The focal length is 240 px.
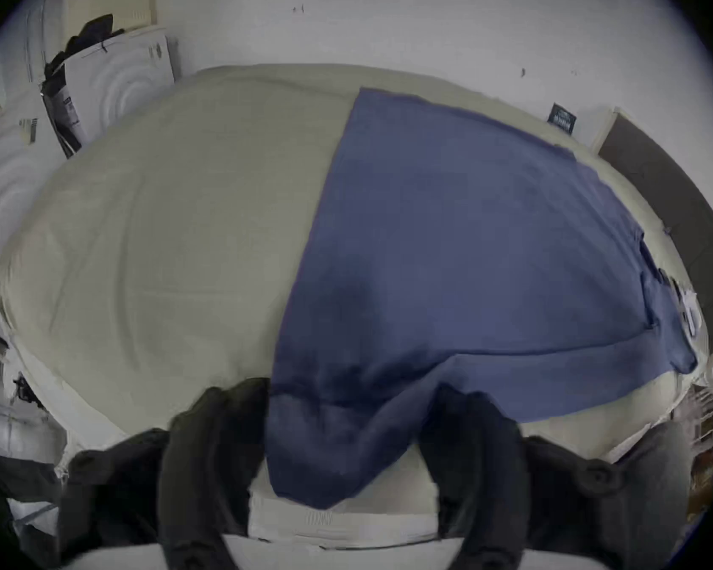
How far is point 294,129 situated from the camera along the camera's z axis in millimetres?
252

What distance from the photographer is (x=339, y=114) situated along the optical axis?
11.37 inches

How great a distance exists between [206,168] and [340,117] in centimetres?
19.1

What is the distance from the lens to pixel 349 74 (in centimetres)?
51.6

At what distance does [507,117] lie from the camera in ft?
1.620

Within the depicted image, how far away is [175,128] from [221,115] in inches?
3.54

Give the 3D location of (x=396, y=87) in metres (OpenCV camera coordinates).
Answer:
(0.106, -0.492, 0.461)

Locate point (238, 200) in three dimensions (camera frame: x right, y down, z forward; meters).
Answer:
(-0.110, -0.079, 0.198)

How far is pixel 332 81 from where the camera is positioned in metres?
0.436

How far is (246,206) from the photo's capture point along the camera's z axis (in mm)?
196

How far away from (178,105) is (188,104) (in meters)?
0.049

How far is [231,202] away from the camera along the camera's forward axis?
0.644 feet

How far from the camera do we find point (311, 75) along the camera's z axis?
0.471m

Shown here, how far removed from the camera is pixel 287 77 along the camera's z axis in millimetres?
449

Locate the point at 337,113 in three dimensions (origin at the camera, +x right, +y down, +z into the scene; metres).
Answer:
(-0.025, -0.250, 0.291)

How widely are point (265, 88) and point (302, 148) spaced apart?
1.162 feet
